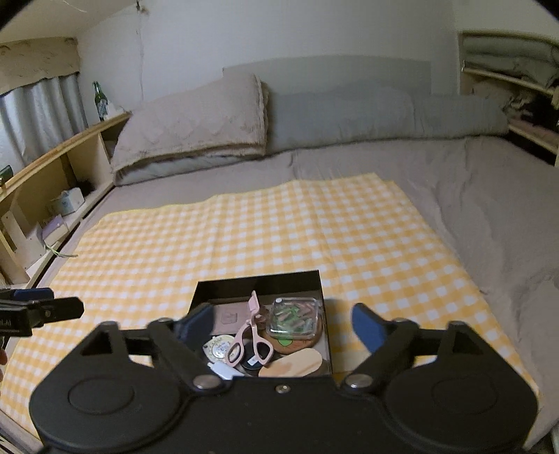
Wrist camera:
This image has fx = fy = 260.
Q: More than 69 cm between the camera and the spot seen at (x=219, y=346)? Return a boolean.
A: False
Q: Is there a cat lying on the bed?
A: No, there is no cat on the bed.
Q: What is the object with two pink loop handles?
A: It is a pair of scissors.
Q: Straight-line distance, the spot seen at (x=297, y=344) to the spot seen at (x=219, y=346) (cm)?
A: 11.5 cm
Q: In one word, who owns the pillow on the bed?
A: Unknown
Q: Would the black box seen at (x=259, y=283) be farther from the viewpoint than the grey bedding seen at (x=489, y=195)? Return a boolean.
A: False
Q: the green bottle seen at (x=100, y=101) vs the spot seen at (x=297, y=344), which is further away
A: The green bottle
